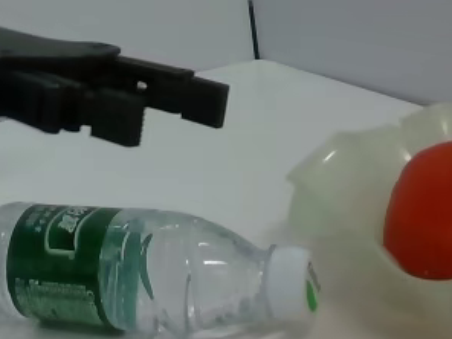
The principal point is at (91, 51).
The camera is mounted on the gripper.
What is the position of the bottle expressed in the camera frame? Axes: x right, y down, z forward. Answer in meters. (0.028, 0.106, 0.438)
